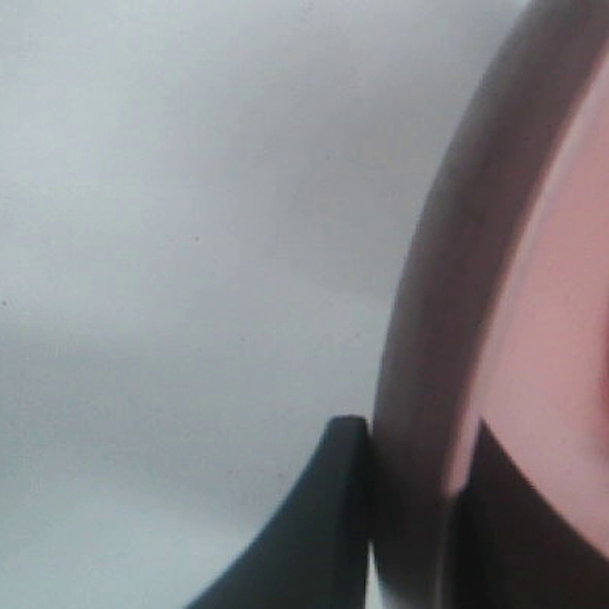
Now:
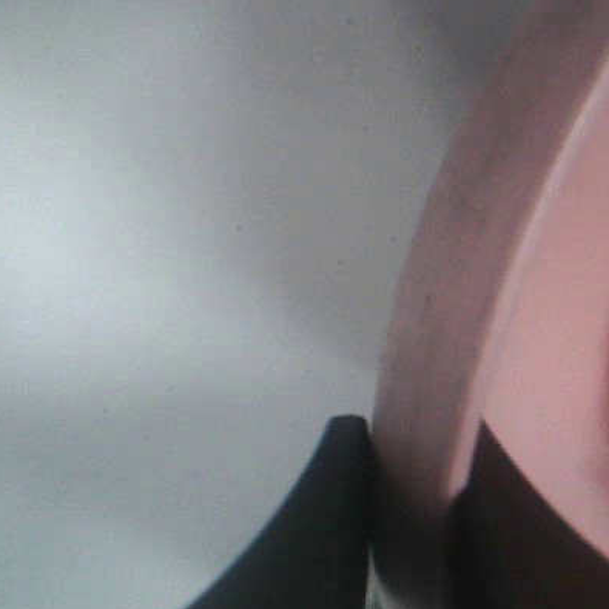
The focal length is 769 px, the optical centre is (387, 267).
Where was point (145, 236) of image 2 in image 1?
hidden
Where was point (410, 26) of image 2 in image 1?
out of view
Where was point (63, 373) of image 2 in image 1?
hidden
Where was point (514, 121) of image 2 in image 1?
moved
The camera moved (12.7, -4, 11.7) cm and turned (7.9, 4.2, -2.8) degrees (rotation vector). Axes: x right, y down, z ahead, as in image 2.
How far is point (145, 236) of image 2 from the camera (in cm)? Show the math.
Same point in image 1: hidden, so can't triangulate
Depth ~ 19.8 cm
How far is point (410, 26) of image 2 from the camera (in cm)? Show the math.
Same point in image 1: out of view, so can't triangulate
Depth ~ 23.1 cm
